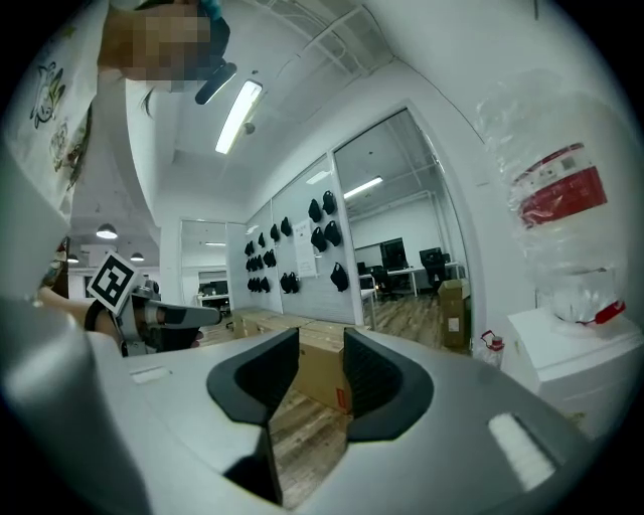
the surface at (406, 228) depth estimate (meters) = 4.3
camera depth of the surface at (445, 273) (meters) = 3.0
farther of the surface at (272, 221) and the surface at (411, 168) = surface at (411, 168)
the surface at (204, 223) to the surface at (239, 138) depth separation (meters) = 0.9
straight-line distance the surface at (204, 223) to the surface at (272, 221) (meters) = 1.9
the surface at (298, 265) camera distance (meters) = 1.9
